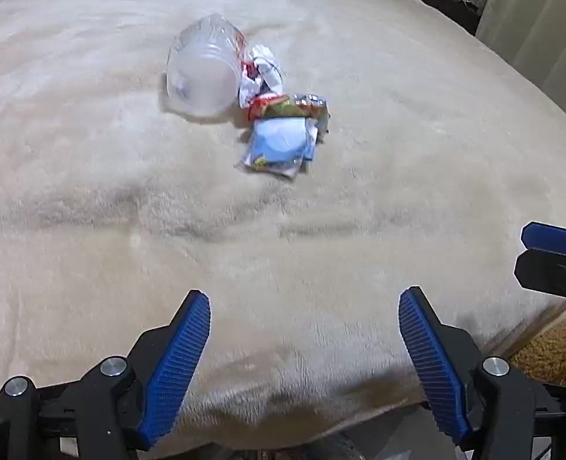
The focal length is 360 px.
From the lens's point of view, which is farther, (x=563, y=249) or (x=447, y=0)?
(x=447, y=0)

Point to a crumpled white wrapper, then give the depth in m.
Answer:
(264,77), 0.278 m

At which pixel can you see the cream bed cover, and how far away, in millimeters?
(72, 180), 198 millimeters

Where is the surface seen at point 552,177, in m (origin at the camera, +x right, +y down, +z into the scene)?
(0.388, -0.071, 0.412)

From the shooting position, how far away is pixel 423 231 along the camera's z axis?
28.1cm

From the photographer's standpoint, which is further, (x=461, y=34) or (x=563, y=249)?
(x=461, y=34)

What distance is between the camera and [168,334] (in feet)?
0.314

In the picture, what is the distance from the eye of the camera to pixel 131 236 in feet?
0.694

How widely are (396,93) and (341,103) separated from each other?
10.6cm

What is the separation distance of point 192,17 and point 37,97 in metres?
0.276

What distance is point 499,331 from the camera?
0.904 feet

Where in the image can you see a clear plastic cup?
[201, 75]

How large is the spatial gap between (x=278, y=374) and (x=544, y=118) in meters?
0.737

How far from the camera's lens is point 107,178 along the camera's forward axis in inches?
8.22

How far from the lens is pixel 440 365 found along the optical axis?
8.0 cm

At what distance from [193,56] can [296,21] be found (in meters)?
0.321

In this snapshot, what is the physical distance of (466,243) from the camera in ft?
0.946

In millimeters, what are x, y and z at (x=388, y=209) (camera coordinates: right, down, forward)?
(85, -16, 282)

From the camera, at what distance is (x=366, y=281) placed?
24.5cm

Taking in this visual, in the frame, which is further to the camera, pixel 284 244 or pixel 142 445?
pixel 284 244
